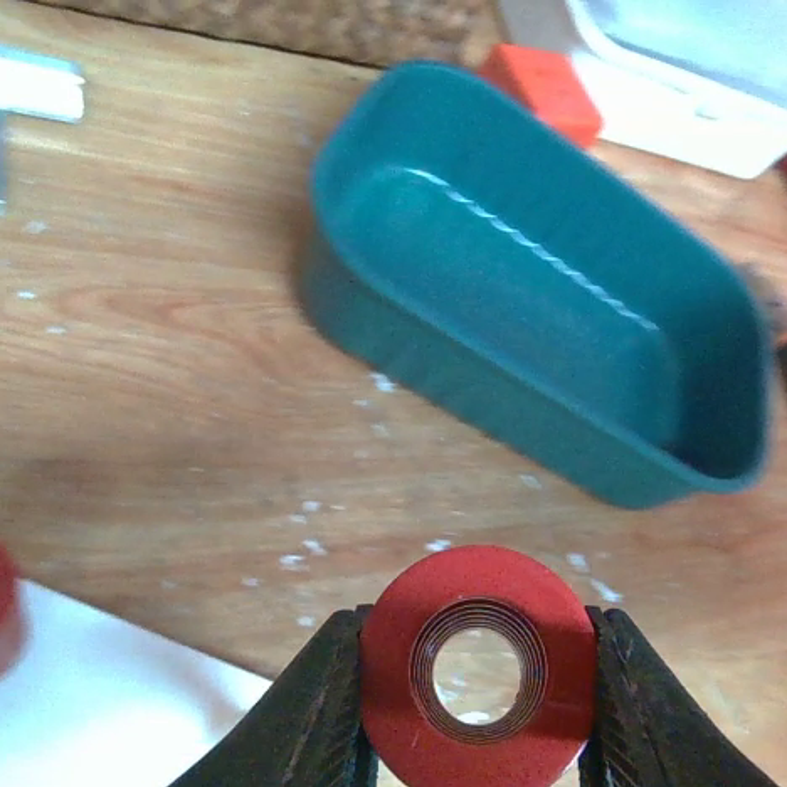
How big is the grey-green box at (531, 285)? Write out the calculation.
Actual span ≈ 24.1 cm
Edge pixels: (316, 158), (765, 424)
Span in pixels = √((765 − 316)² + (424 − 158)²) = 522 px
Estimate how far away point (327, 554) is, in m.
0.25
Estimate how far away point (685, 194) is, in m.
0.53
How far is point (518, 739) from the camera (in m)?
0.07
